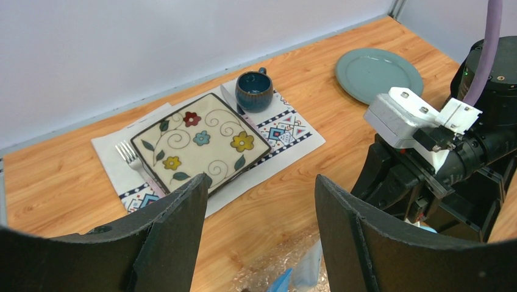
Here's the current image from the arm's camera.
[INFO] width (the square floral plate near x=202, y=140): 0.215 m
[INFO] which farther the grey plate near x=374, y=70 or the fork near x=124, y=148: the grey plate
